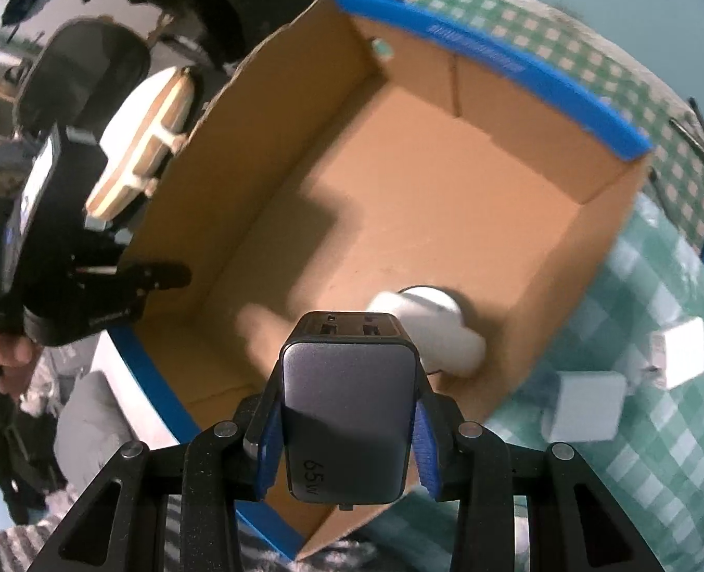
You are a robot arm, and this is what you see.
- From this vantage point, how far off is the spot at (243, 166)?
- 22.5 centimeters
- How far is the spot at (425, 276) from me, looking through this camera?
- 23.4 centimeters
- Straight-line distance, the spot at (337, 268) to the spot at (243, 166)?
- 11.0 centimeters
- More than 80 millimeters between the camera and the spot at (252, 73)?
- Yes
